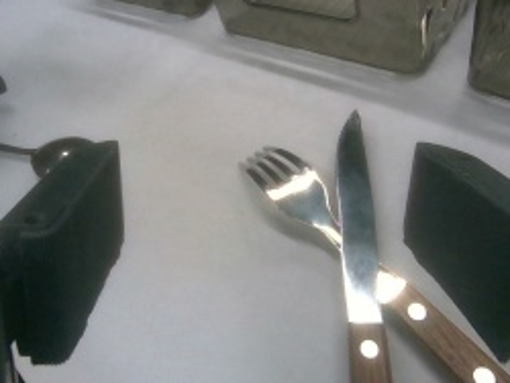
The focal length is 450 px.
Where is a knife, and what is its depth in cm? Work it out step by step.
Position in the image: (360, 265)
Edges: (341, 250), (376, 247)
Size in pixels = sqrt((376 - 341)^2 + (250 - 247)^2) = 35 px
Physical size ≈ 1.4 cm
Depth = focal length * physical size / size in pixels = 450 * 1.4 / 35 = 18.0 cm
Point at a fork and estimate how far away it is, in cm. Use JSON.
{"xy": [282, 174], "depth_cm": 21.4}
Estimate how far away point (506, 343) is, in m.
0.073
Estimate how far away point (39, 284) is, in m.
0.067
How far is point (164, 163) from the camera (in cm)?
25.9
